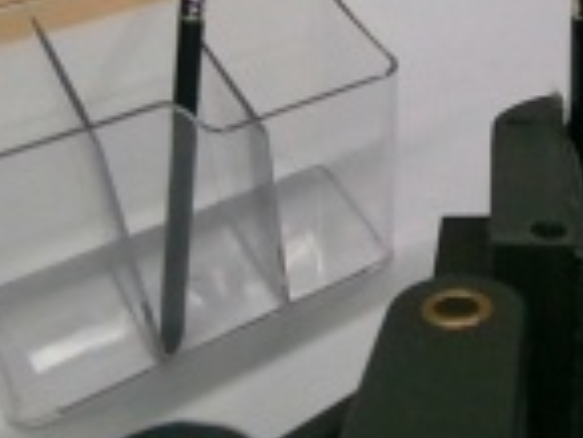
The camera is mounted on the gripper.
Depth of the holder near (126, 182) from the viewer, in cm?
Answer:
About 23.5 cm from the camera.
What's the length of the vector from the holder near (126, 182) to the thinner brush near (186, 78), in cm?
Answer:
~4.7 cm
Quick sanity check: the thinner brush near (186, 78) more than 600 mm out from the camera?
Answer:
no
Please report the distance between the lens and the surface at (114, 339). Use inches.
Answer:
The surface at (114, 339) sits about 10.8 in away.
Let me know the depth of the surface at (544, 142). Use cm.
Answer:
Roughly 9.5 cm from the viewpoint.
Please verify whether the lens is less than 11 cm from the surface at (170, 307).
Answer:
no
